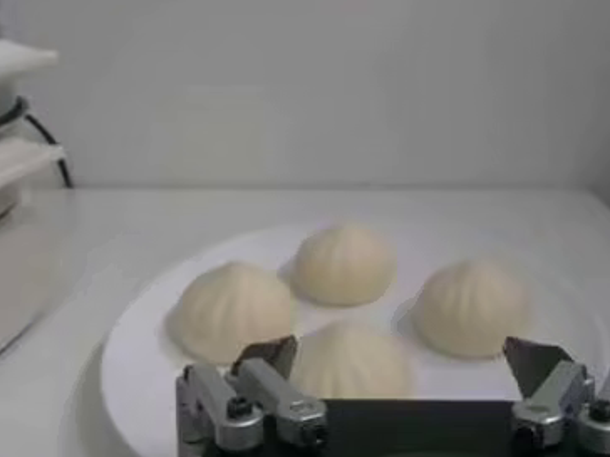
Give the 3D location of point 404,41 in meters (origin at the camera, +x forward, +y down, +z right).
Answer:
(0.557, -0.195, 0.104)

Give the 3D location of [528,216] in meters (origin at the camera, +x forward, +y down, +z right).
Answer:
(0.565, -0.012, 0.241)

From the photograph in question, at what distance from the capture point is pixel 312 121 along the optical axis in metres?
0.60

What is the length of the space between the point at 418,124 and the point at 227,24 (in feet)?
0.74

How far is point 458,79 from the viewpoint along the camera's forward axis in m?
0.57

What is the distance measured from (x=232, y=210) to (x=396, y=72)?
0.23m

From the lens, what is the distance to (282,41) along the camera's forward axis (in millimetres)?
572

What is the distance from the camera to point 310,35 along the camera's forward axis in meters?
0.57

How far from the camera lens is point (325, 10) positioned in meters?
0.56

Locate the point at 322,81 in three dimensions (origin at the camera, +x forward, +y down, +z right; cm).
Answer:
(58.4, -15.7, 2.0)

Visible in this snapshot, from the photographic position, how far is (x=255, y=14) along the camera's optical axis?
56.5 cm

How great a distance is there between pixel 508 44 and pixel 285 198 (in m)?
0.29

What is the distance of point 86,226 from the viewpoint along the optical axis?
592 mm

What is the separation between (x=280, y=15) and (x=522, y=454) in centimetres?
51.3

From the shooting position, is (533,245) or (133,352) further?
(533,245)

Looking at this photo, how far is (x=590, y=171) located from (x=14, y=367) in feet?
1.90

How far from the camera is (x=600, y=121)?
56.6 cm

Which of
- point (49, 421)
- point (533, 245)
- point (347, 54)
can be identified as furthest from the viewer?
point (347, 54)

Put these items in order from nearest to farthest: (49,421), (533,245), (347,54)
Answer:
(49,421), (533,245), (347,54)

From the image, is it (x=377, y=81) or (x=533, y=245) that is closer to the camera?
(x=533, y=245)

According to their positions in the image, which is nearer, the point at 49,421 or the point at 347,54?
the point at 49,421

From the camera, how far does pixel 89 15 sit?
58.7 centimetres

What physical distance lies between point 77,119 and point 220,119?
0.513 feet
